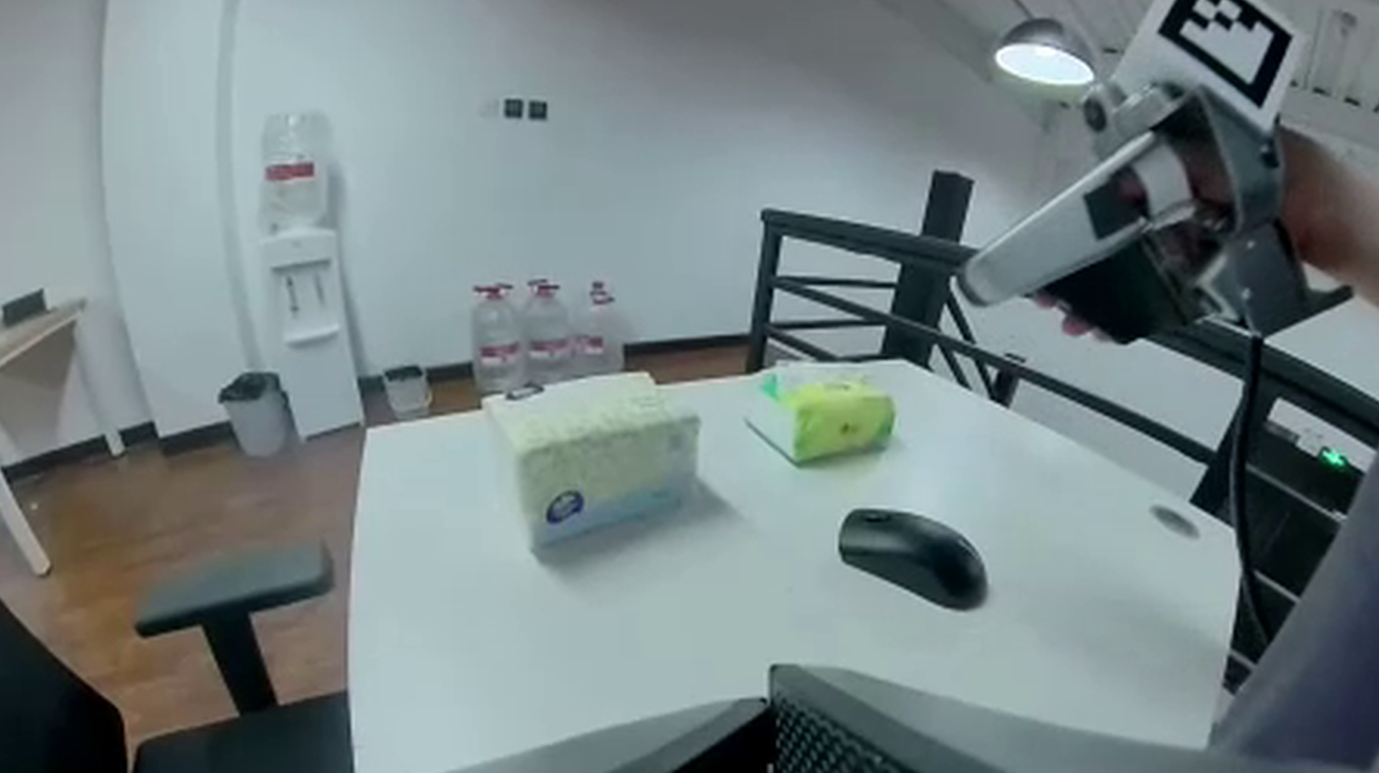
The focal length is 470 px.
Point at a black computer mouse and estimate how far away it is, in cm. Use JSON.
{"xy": [914, 563], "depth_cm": 30.3}
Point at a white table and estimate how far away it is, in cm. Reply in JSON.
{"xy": [650, 616], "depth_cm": 26.6}
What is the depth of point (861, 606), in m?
0.294
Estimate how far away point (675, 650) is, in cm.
24.8
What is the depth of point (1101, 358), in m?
2.536
